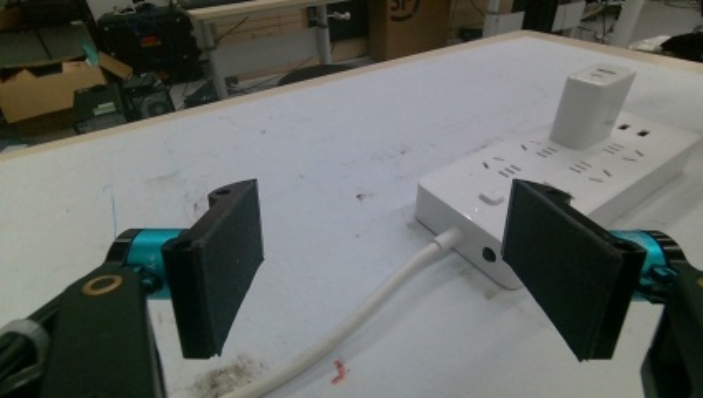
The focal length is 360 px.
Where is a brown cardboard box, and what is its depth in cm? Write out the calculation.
Location: (408, 22)
Endpoints: (370, 30), (446, 30)
Apparent span = 446 - 370 = 76 px
True span ≈ 58.2 cm
Distance = focal length × true span / apparent span = 360 × 58.2 / 76 = 275.7 cm
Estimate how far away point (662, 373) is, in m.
0.065
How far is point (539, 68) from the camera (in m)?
0.491
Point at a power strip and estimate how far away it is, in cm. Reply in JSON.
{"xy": [610, 173], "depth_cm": 23.8}
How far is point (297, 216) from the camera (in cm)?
26.6
